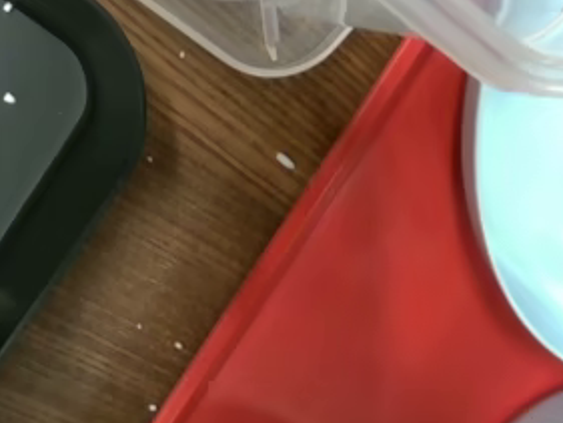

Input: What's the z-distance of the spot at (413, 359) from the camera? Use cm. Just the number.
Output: 22.0
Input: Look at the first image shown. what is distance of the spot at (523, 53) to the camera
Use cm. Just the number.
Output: 8.5
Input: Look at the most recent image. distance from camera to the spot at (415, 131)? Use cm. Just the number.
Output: 19.9
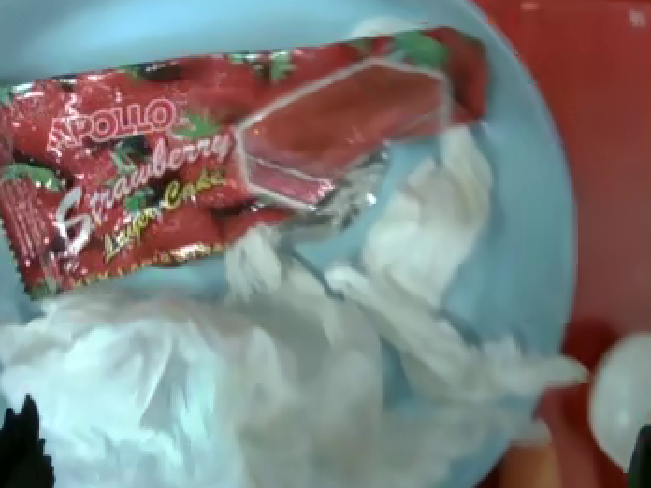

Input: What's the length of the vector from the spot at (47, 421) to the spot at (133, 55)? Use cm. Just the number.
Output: 10.3
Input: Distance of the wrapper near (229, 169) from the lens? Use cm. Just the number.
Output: 17.3
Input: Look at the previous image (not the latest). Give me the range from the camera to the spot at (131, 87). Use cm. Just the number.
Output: 17.0
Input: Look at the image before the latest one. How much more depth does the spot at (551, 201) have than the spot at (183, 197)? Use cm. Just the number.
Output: 3.1
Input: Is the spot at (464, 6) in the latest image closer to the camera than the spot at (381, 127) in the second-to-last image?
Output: Yes
